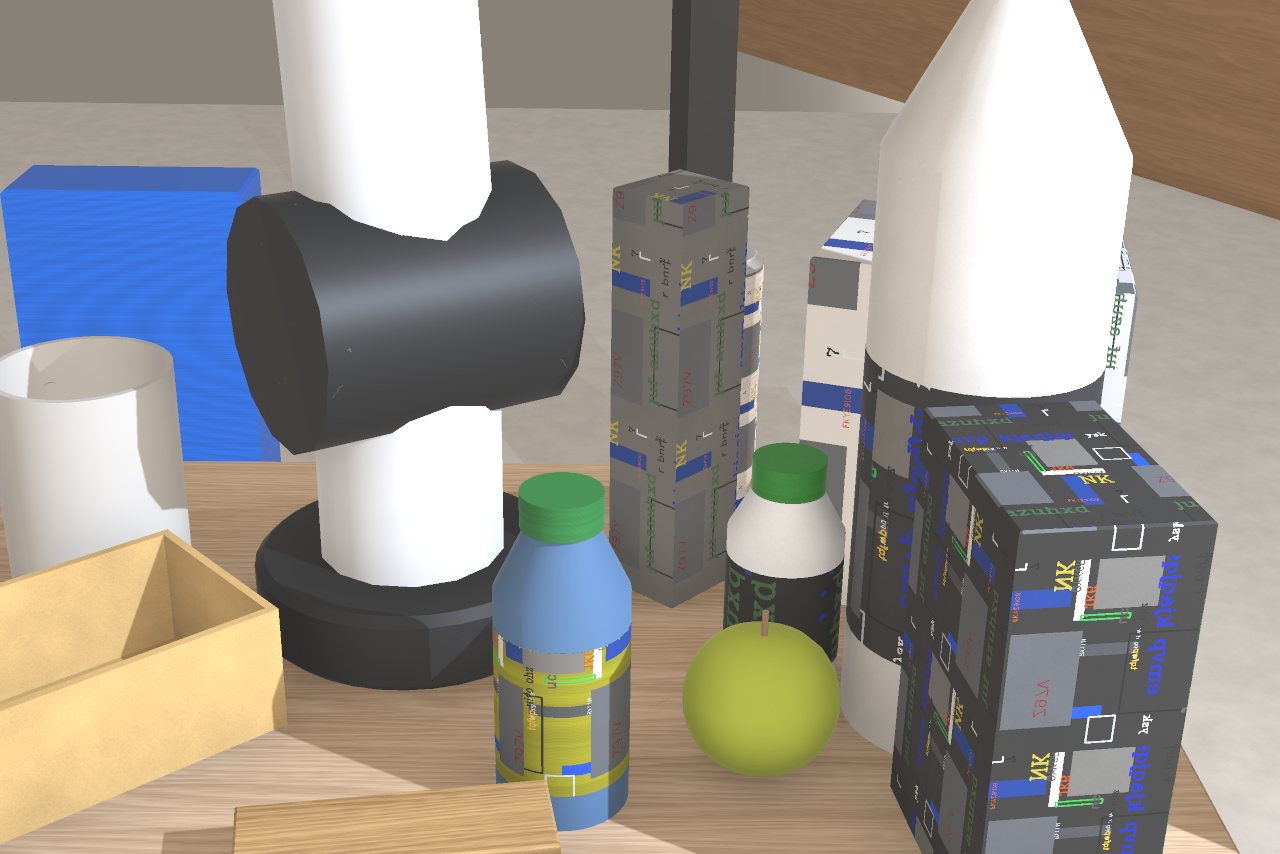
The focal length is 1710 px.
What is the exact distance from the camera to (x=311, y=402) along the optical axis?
2.157ft

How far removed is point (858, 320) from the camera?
719mm

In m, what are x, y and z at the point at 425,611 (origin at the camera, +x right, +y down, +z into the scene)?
(-0.087, 0.075, 0.693)

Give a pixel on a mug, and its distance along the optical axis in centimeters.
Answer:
(88,448), 69.7 centimeters

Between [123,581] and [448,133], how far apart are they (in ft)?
0.760

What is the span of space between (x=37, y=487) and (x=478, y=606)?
189mm

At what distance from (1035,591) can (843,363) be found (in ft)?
0.777

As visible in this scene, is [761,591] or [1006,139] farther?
[761,591]

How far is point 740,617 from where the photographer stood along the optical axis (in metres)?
0.687

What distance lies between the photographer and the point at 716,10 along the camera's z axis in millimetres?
1964

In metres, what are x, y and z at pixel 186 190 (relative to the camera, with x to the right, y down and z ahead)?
(-0.506, -0.264, 1.904)

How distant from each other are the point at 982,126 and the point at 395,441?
264 millimetres

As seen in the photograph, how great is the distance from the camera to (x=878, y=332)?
62.0cm

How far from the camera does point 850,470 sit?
74.7 centimetres

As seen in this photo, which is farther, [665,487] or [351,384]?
[665,487]

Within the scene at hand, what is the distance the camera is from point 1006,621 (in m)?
0.512

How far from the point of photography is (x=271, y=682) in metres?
0.667

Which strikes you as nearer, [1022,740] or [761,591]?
[1022,740]
